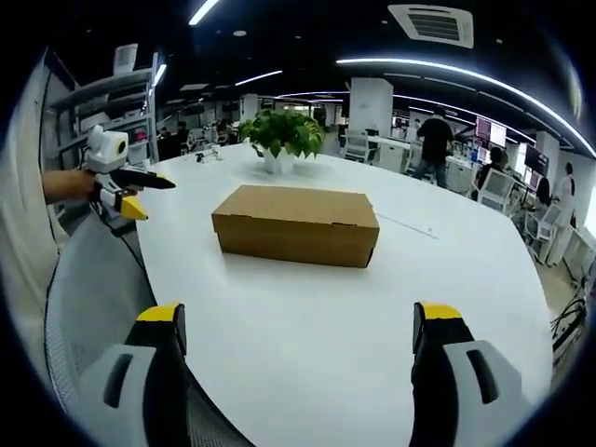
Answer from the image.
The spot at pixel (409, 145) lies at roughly 105 in from the camera.
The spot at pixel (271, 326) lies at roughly 10 in from the camera.
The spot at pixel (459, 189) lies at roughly 84 in from the camera.
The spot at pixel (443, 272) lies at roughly 13 in from the camera.
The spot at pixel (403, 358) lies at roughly 7 in from the camera.
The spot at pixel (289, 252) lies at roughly 14 in from the camera.
